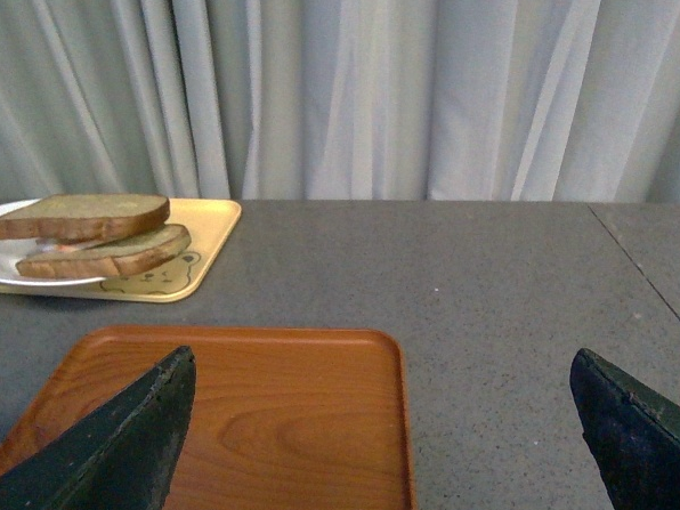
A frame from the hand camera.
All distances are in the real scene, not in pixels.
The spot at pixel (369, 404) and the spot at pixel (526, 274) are 261 mm apart.
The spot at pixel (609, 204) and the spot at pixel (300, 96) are 475 mm apart.
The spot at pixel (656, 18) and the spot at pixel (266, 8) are 449 mm apart.
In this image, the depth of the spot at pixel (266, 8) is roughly 553 mm.
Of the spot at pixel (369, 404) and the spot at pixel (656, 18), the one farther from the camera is the spot at pixel (656, 18).
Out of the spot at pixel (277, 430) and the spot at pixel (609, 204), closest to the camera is the spot at pixel (277, 430).
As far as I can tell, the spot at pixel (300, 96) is 612 mm from the camera.
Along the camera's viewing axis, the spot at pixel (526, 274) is 519 mm out.
